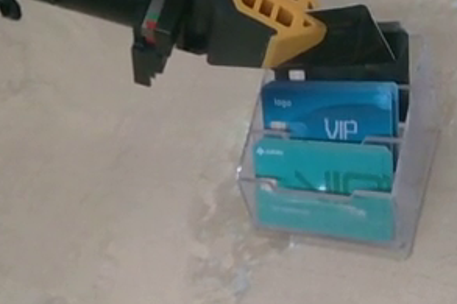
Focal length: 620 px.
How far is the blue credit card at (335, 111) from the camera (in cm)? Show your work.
True span ≈ 8.8 cm
Endpoints: (262, 111), (398, 111)
Span in the image = 398 − 262 = 136 px
Depth = focal length × true span / span in the image = 620 × 8.8 / 136 = 40.1 cm
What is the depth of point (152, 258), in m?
0.44
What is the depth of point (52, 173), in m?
0.54
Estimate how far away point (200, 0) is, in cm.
32.4
